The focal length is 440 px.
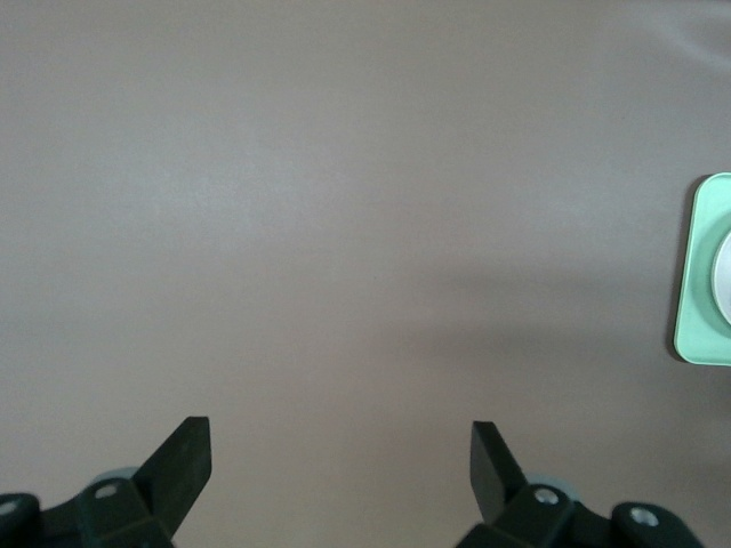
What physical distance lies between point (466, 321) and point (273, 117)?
38.2cm

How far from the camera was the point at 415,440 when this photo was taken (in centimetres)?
63.5

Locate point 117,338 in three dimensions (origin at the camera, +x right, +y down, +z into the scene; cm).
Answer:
(-35.4, 8.4, 61.7)

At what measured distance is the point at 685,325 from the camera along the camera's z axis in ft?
2.017

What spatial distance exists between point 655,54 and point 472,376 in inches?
19.56

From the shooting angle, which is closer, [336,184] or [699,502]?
[336,184]

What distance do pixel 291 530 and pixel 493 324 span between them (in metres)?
0.422

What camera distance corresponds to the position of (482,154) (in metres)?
0.595

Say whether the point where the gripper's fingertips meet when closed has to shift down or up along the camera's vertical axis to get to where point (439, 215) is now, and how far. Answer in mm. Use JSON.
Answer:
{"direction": "up", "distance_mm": 149}

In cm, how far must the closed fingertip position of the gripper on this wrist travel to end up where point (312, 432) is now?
49.9

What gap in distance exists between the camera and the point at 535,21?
1.893ft

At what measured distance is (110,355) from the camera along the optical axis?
61.9 centimetres

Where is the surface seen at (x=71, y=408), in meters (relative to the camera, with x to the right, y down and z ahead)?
(-0.426, 0.185, 0.627)

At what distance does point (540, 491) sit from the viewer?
0.352 ft

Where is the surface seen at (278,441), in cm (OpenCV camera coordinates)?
(-13.1, 23.3, 63.4)

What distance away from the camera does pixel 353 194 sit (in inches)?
23.59

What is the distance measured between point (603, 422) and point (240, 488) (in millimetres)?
535

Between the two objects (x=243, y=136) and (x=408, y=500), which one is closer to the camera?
(x=243, y=136)

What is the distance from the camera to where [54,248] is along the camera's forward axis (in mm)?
603

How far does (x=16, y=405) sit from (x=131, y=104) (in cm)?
45.6

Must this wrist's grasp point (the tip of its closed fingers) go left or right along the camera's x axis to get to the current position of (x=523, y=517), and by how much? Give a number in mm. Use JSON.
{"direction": "right", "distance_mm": 45}

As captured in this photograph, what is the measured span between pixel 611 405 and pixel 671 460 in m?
0.125

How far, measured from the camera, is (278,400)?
0.628m

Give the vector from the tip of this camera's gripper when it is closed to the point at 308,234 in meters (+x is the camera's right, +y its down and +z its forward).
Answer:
(-0.072, -0.123, 0.440)
